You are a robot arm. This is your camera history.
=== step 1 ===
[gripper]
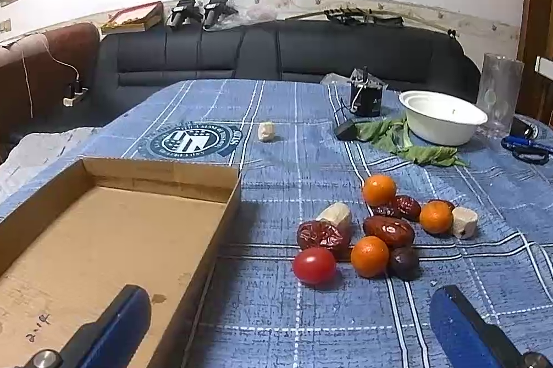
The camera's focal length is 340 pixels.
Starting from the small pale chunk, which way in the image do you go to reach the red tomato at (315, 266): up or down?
down
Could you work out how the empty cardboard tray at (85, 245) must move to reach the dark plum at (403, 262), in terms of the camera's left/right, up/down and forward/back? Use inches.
right 10.7 in, down 0.2 in, back 0.6 in
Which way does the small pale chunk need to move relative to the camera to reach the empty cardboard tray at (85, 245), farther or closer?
closer
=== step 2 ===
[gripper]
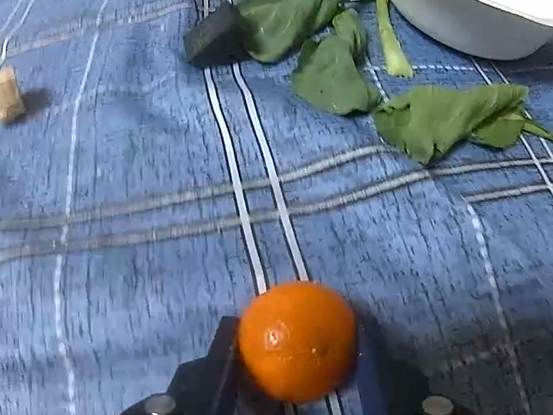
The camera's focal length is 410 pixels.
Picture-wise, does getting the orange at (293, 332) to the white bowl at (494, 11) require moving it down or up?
up
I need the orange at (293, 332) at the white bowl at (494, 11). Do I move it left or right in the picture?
right
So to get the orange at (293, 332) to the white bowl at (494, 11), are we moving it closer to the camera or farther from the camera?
farther
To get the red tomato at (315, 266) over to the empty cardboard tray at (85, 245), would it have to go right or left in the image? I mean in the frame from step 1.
left
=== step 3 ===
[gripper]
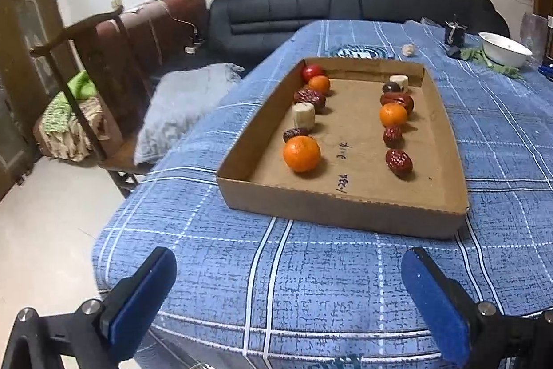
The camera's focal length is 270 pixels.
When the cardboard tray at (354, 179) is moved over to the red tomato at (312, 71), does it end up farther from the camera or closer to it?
farther
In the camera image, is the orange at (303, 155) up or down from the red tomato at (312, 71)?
down
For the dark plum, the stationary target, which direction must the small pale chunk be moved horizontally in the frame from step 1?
right
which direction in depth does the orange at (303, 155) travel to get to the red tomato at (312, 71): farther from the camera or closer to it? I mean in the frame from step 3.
farther
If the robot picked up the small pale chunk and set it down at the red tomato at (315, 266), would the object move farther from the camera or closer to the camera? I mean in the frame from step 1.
closer
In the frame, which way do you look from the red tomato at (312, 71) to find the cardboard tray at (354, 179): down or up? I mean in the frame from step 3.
down
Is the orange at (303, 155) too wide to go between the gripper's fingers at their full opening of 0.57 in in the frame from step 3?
yes
